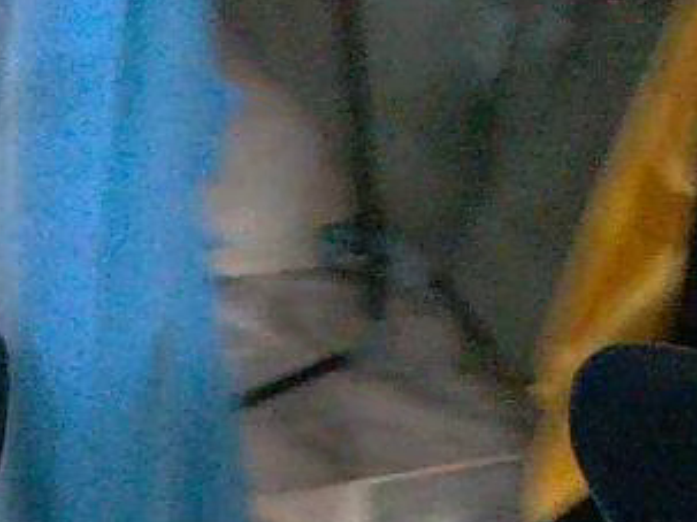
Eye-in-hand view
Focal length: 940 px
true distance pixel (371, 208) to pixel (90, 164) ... 894 millimetres
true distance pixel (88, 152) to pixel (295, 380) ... 812 millimetres
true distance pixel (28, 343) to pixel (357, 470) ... 785 millimetres
